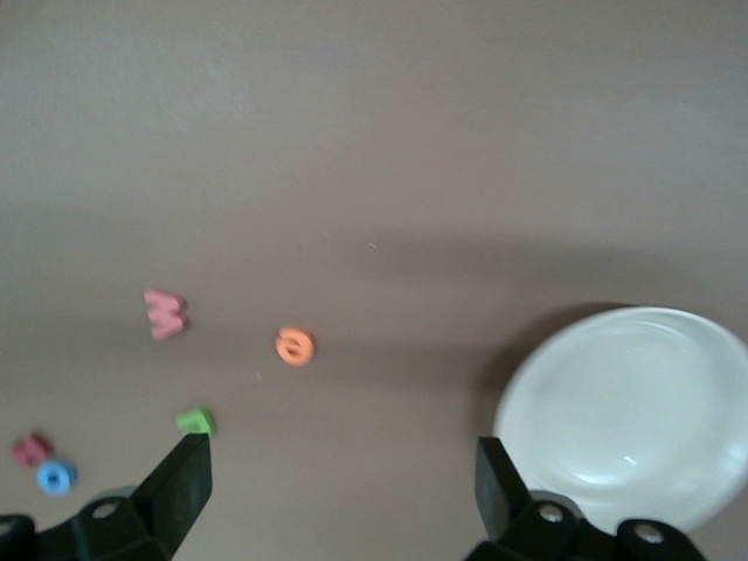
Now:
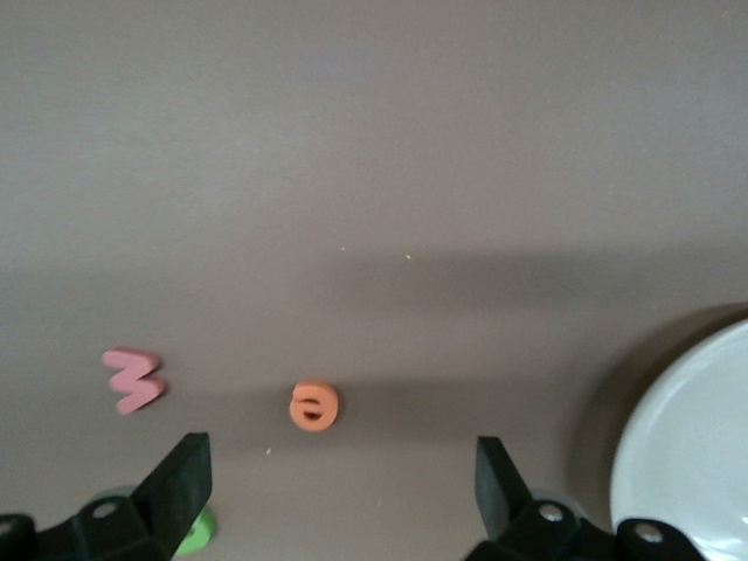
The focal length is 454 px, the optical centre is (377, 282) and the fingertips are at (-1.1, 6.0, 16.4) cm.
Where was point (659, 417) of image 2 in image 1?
[526, 382]
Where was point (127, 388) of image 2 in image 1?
[161, 321]
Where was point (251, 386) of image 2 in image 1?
[251, 326]
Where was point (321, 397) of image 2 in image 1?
[301, 341]
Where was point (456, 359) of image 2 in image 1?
[401, 322]
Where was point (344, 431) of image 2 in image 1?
[315, 367]
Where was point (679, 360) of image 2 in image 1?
[549, 338]
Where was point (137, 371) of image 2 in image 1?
[168, 308]
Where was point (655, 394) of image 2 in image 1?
[527, 362]
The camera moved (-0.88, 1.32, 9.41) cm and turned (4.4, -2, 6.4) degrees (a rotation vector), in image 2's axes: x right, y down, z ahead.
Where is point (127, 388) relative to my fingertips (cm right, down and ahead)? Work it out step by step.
Same point in image 1: (161, 321)
Lens distortion: small
With the camera's turn undone = (161, 321) rotated by (-4.4, 2, -6.4) degrees = (185, 378)
Parallax in x = 185 − 127 = 58 px
Pixels from centre = 185 − 377 = -192 px
Depth = (focal length × move right − pixels from centre × move ahead) / parallax = (454 × (-0.88) − (-192) × 9.41) / 58 = (-399.52 − (-1806.72)) / 58 = 1407.2 / 58 = 24.3 cm
Right of the camera ≈ -13.5 cm
Down from the camera ≈ 5.8 cm
Offset = (right, down, depth) − fingertips = (-13.5, 5.8, 24.3) − (-1.1, 6.0, 16.4) = (-12.4, -0.2, 7.9) cm
Is that point where the fingertips would close? no
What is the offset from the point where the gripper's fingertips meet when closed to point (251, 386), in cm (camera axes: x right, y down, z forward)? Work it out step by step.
Same point in image 1: (251, 326)
Lens distortion: small
With the camera's turn undone = (251, 326) rotated by (-4.4, 2, -6.4) degrees = (274, 374)
Parallax in x = 274 − 251 = 23 px
Pixels from centre = 274 − 377 = -103 px
Depth = (focal length × move right − pixels from centre × move ahead) / parallax = (454 × (-0.88) − (-103) × 9.41) / 23 = (-399.52 − (-969.23)) / 23 = 569.71 / 23 = 24.8 cm
Right of the camera = (x − centre x) × depth / focal length = (251 − 377) × 24.8 / 454 = -6.9 cm
Down from the camera = (y − centre y) × depth / focal length = (386 − 282) × 24.8 / 454 = 5.7 cm
Offset = (right, down, depth) − fingertips = (-6.9, 5.7, 24.8) − (-1.1, 6.0, 16.4) = (-5.8, -0.3, 8.4) cm
Is that point where the fingertips would close? no
